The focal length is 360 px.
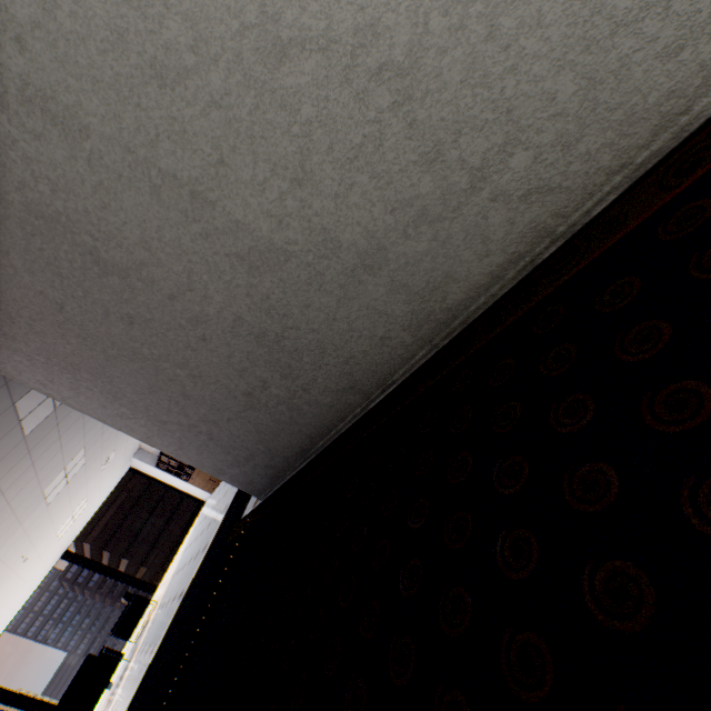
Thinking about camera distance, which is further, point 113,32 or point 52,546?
point 52,546

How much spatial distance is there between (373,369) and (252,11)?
5.51ft

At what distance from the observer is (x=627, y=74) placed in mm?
1100

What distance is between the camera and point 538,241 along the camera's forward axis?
4.88ft

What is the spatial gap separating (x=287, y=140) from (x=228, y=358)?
1503mm

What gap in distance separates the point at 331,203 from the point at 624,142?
109 cm

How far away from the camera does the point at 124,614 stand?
327 inches

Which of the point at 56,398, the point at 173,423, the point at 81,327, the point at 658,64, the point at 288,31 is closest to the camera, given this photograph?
the point at 658,64

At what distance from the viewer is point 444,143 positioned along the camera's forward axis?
52.5 inches

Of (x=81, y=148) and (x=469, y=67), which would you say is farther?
(x=81, y=148)

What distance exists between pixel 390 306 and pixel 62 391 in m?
3.45

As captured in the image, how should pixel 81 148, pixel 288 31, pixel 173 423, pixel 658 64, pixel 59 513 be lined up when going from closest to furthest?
pixel 658 64, pixel 288 31, pixel 81 148, pixel 173 423, pixel 59 513

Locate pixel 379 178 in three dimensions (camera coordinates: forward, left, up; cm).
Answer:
(147, -10, 73)

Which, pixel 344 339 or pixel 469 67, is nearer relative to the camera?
pixel 469 67

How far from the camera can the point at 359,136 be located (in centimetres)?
138

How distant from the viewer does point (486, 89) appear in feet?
3.94

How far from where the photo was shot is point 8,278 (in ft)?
8.13

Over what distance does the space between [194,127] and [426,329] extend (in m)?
1.41

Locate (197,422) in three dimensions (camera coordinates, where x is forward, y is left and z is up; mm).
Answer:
(3215, 1432, -608)

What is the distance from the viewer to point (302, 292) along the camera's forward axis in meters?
1.96

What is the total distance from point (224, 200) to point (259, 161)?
0.92 ft

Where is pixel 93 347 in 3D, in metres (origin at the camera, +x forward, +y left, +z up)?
(2.80, 2.06, 0.07)

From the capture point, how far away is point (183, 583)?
635 cm
